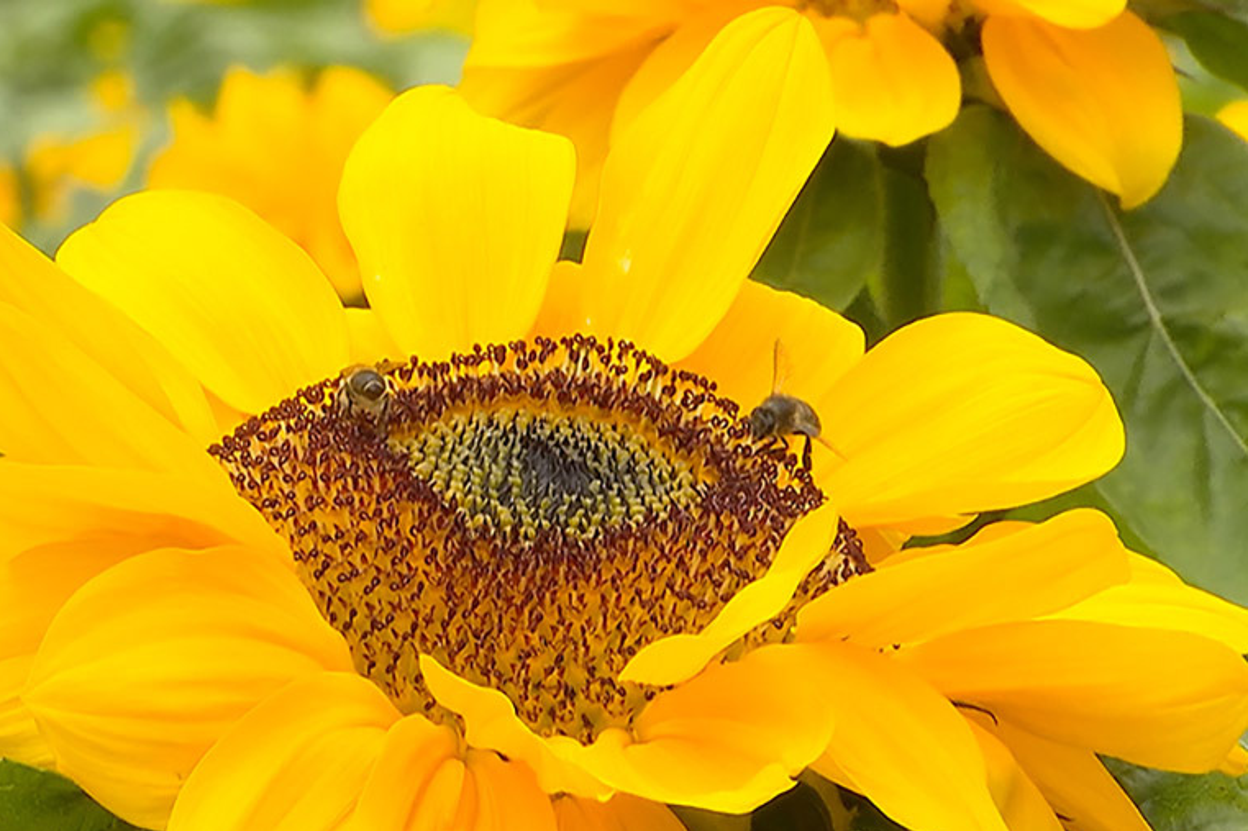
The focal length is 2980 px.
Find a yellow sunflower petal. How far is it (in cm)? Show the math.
Position in the image: (705, 184)
Opposite edges: (620, 335), (801, 17)
Size in pixels = sqrt((801 - 620)^2 + (335 - 17)^2) = 366 px
Real size: about 5.2 cm
Depth = focal length * real size / size in pixels = 2980 * 5.2 / 366 = 42.3 cm
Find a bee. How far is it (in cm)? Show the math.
Position in the image: (786, 413)
Opposite edges: (771, 346), (810, 466)
Size in pixels = sqrt((810 - 771)^2 + (466 - 346)^2) = 126 px
Real size: about 1.7 cm
Depth = focal length * real size / size in pixels = 2980 * 1.7 / 126 = 40.2 cm
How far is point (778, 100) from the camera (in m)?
0.42
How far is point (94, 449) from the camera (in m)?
0.37
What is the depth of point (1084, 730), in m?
0.37
